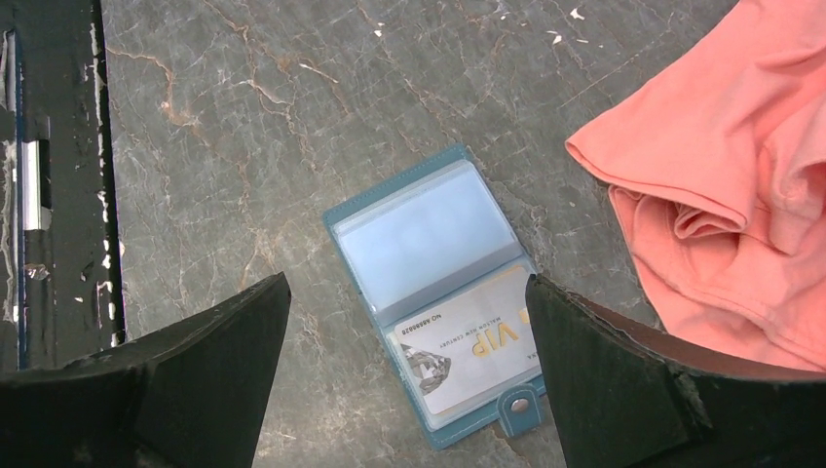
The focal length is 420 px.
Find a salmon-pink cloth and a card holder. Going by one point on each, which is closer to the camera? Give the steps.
Salmon-pink cloth: at (706, 148), depth ≈ 22.8 cm
Card holder: at (431, 253), depth ≈ 25.1 cm
Comparison: 22.8 < 25.1
Answer: salmon-pink cloth
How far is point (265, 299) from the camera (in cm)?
12.5
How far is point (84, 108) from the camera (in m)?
0.312
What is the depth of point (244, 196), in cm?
28.6
